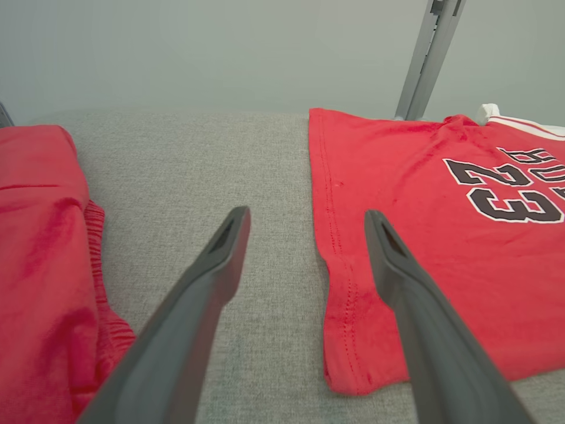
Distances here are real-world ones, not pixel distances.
**Please compute the straight-line distance between the point at (10, 369) and the point at (265, 45).**
Roughly 62.5 centimeters

**Between the point at (10, 369) and the point at (169, 231), which is nearer the lens?**
The point at (10, 369)

**Tell me the distance from the camera to the point at (265, 45).**
Roughly 57.6 centimeters

**As seen in the photo, which lies farther from the camera: the point at (6, 122) or the point at (425, 334)?**
The point at (6, 122)

**Going by depth from the camera, is the point at (499, 355) the nearer one relative to the point at (449, 36)? (yes/no)**
Yes

